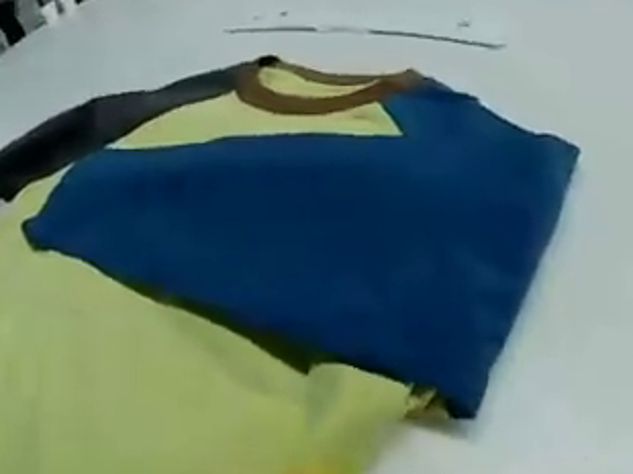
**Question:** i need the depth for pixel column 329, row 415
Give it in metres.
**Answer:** approx. 0.133 metres

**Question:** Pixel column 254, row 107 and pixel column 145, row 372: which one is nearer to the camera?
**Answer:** pixel column 145, row 372

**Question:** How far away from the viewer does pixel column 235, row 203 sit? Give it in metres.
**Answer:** approx. 0.210 metres

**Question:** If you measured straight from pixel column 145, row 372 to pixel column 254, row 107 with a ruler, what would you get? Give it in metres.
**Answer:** approx. 0.186 metres

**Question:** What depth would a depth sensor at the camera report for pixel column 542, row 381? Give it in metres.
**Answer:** approx. 0.125 metres

